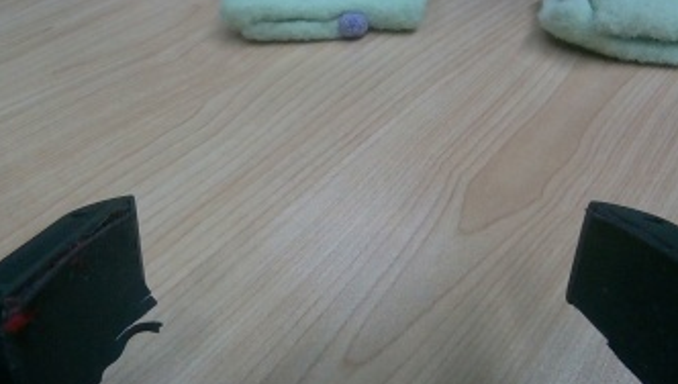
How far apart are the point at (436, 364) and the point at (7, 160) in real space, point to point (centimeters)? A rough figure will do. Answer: around 19cm
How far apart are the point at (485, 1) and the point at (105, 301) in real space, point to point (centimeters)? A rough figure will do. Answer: around 26cm
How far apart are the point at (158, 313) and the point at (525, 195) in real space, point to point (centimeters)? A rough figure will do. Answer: around 13cm
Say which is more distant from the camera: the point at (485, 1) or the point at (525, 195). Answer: the point at (485, 1)
